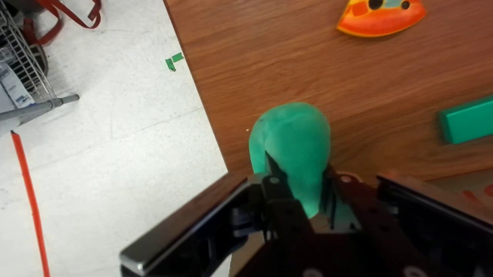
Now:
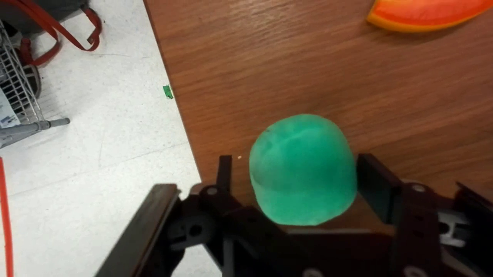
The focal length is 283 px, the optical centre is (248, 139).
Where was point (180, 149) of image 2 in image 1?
[186, 118]
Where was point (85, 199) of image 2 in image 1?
[101, 168]
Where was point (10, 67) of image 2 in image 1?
[18, 48]
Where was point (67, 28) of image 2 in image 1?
[67, 5]
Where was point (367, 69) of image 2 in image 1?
[337, 63]
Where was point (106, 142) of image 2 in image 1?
[116, 116]
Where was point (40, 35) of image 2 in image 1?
[41, 14]
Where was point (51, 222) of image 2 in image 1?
[72, 190]
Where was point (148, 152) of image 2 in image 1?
[156, 123]
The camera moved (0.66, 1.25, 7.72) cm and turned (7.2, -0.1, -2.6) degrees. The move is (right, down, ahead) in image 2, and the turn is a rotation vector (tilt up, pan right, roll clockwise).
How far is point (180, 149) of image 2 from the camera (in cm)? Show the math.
Same point in image 1: (186, 118)
Lens distortion: small
With the camera's turn undone = (186, 118) rotated by (-7.2, 0.1, 2.6) degrees = (187, 151)
Shift in x = 187 - 180 = 7 px, too small to triangulate
Depth ≈ 101.0 cm
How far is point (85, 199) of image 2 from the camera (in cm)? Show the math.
Same point in image 1: (101, 168)
Lens distortion: small
With the camera's turn undone = (101, 168) rotated by (-7.2, 0.1, 2.6) degrees = (97, 198)
Shift in x = 97 - 85 = 12 px
Pixels from centre = 97 - 248 = -151 px
Depth = (focal length × move right - pixels from centre × move ahead) / shift = (283 × 0.66 - (-151) × 7.72) / 12 = (186.78 - (-1165.72)) / 12 = 1352.5 / 12 = 112.7 cm
